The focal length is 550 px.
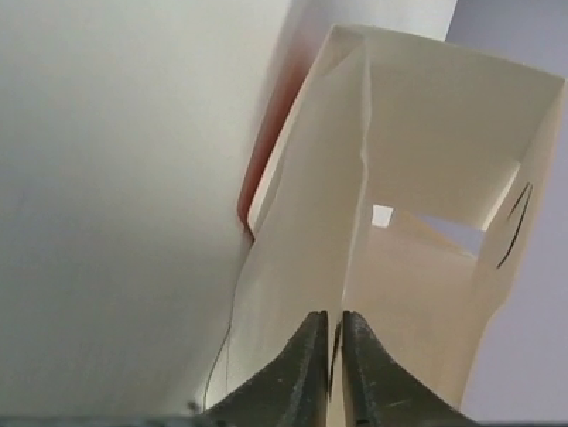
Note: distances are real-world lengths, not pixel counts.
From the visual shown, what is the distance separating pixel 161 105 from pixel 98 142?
0.048ft

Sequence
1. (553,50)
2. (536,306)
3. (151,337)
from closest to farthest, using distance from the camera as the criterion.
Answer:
(151,337) → (536,306) → (553,50)

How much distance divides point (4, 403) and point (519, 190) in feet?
0.410

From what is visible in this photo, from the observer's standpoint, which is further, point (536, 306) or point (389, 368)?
point (536, 306)

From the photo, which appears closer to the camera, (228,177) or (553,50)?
(228,177)

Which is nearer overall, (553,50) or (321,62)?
(321,62)

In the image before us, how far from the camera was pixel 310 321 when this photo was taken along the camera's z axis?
5.15 inches

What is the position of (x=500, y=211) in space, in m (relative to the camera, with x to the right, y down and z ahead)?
(0.064, -0.001, 0.159)

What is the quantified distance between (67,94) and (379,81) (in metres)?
0.084

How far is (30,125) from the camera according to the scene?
67mm

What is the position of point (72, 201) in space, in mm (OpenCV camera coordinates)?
(-28, -1, 77)

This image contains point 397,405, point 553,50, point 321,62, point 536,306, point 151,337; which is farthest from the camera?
point 553,50

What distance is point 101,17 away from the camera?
0.242 feet

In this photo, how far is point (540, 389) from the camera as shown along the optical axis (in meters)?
0.337

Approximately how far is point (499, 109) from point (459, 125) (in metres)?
0.011

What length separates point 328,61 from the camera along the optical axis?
5.10 inches

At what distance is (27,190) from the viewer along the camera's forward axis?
0.227ft

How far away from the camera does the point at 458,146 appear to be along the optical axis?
14.5cm

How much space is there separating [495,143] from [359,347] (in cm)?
6.6

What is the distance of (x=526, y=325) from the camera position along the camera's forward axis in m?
0.346

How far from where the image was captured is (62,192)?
0.075m

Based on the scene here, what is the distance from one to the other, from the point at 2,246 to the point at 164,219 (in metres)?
0.033

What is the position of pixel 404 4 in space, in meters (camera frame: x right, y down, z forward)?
(0.045, -0.077, 0.209)
